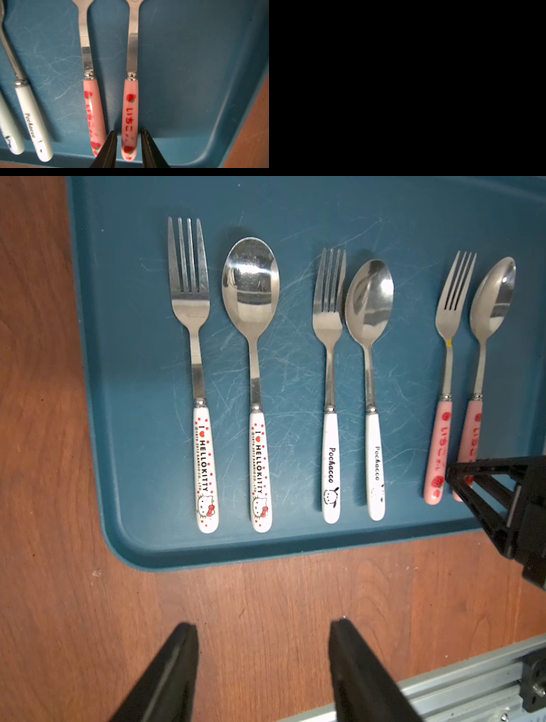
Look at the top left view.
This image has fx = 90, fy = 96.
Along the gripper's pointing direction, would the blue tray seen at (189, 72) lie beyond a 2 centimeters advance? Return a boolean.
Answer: False
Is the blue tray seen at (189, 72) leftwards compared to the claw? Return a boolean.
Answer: False
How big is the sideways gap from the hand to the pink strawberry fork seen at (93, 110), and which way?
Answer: Approximately 3.3 centimeters left.
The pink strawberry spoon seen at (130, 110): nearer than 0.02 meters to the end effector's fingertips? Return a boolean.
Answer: False
